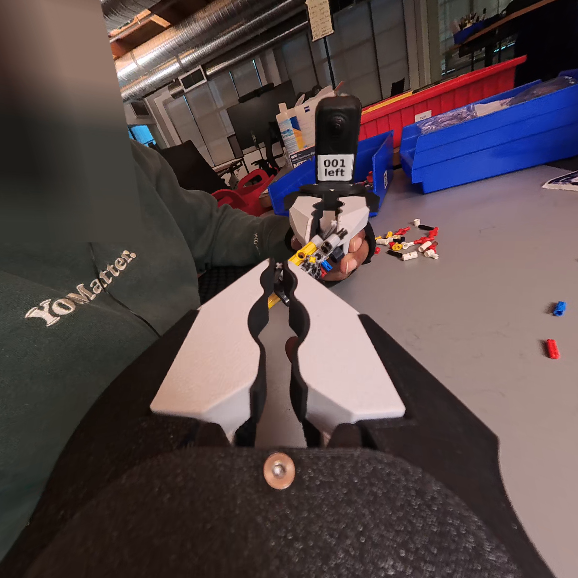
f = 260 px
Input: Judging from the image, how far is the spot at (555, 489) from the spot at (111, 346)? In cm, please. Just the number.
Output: 30.0
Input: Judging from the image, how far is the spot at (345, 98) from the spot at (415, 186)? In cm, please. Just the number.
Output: 37.3
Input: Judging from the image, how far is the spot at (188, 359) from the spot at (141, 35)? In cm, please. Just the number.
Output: 616.0
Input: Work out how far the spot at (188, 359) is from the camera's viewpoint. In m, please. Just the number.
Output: 0.076
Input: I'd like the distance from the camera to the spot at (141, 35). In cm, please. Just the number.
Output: 407.4
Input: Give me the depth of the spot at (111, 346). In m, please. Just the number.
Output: 0.224
